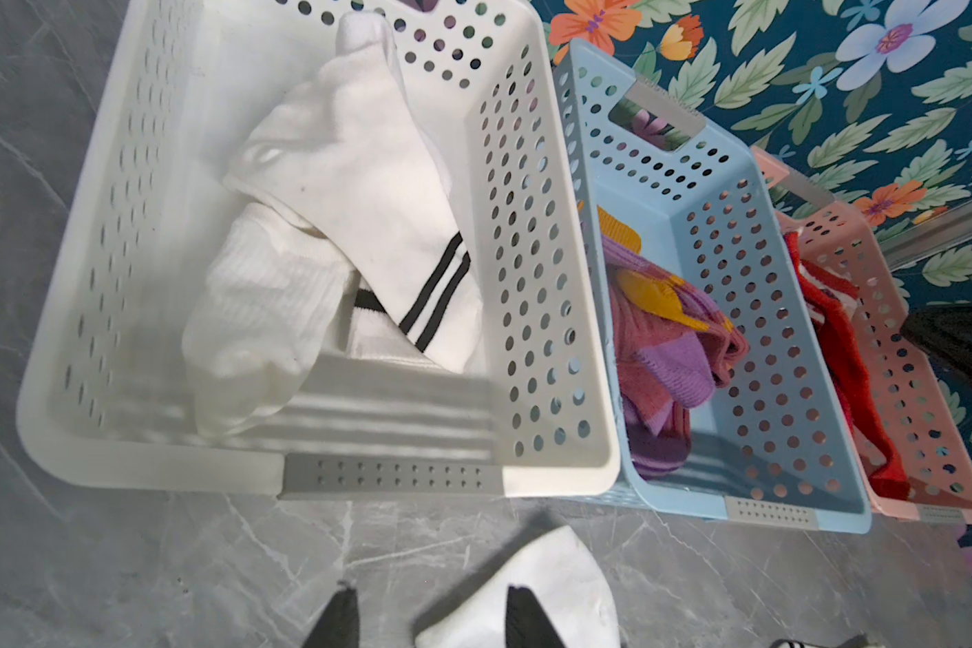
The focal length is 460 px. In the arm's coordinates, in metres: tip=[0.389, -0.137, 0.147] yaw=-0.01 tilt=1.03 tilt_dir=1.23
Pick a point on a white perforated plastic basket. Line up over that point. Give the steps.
White perforated plastic basket: at (159, 469)
Where the gripper would land: (295, 610)
Error right in the picture ≈ -0.058 m
Error up in the picture ≈ 0.031 m
Picture right, in the arm's axes = (cos(yaw), sin(yaw)) = (cos(-0.01), sin(-0.01)) = (1.000, -0.010)
Picture up, in the arm's axes = (-sin(yaw), cos(yaw)) = (0.010, 1.000)
Move = error right × picture right + error up × picture up = -0.058 × (1.000, -0.010) + 0.031 × (0.010, 1.000) = (-0.058, 0.032) m
Target = tip + move = (0.389, -0.137) + (-0.058, 0.032) = (0.331, -0.105) m
Length of the move = √((-0.058)² + 0.032²) = 0.066 m
Already lined up (within 0.02 m)? 0.066 ≥ 0.02, so no
